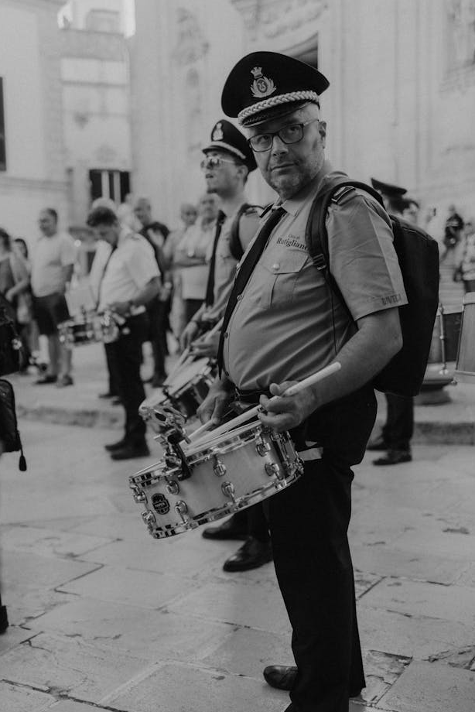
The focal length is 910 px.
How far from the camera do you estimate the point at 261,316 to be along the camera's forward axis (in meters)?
2.48

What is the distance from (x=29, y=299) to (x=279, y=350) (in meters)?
8.67

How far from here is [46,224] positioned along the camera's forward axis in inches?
380

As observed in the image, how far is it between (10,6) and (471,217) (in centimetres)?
1347

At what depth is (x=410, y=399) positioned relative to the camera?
20.2 feet

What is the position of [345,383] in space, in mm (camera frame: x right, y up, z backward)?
(268, -68, -2269)

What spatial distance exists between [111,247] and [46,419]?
2444 millimetres

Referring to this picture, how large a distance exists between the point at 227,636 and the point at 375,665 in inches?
22.5

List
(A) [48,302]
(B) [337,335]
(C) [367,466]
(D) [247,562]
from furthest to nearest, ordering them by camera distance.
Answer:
1. (A) [48,302]
2. (C) [367,466]
3. (D) [247,562]
4. (B) [337,335]

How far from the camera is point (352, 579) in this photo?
8.29 feet

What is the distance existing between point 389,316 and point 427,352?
20cm

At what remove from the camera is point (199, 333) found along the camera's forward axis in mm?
4777

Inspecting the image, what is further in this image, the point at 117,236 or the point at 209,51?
the point at 209,51

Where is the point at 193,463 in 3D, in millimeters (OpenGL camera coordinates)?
(-116, -279, -2366)

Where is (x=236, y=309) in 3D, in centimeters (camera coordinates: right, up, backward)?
(0, 13, -262)

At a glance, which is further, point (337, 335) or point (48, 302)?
point (48, 302)

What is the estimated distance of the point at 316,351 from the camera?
95.2 inches

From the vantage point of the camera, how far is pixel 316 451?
2.41 m

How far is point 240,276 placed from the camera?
8.67ft

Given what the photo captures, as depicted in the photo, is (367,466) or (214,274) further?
(367,466)

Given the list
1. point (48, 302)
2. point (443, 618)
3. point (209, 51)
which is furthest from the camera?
point (209, 51)

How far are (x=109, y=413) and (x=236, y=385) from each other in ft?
18.6

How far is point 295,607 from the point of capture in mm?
2480
